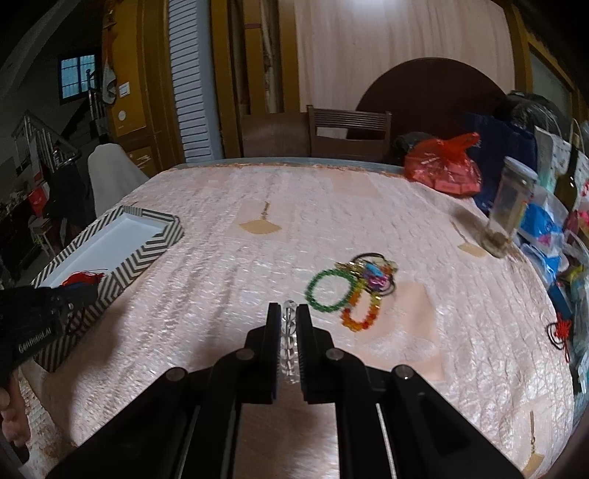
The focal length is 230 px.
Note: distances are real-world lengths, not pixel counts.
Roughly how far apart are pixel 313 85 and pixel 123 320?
1.278 meters

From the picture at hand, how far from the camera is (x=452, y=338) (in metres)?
0.187

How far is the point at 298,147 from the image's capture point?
1016 millimetres

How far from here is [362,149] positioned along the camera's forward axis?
0.913 m

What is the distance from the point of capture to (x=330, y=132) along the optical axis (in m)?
1.017

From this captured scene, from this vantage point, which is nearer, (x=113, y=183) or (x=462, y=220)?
(x=462, y=220)

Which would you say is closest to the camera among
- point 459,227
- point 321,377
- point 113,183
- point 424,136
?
point 321,377

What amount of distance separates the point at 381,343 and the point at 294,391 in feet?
0.324

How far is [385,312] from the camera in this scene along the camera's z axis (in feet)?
0.747

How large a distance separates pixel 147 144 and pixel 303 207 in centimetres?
119.9

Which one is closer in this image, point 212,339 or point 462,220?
point 212,339

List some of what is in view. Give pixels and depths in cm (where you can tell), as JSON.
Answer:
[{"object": "red knotted cord", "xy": [560, 328]}, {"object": "red plastic bag", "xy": [445, 166], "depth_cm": 43.6}, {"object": "glass jar", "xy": [510, 206]}, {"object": "green bracelet", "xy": [330, 291]}, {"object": "clear bead bracelet", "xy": [289, 343]}, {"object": "tray", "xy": [147, 236]}]

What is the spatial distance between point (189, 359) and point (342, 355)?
18.4 cm

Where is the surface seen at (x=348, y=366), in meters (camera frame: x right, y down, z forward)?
(0.021, 0.038, 0.067)

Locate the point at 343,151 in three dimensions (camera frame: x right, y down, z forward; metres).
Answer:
(0.270, -0.454, 0.927)

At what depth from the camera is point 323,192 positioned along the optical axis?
46.9cm

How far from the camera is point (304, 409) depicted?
156 millimetres

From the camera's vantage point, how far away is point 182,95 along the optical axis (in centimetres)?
95.2
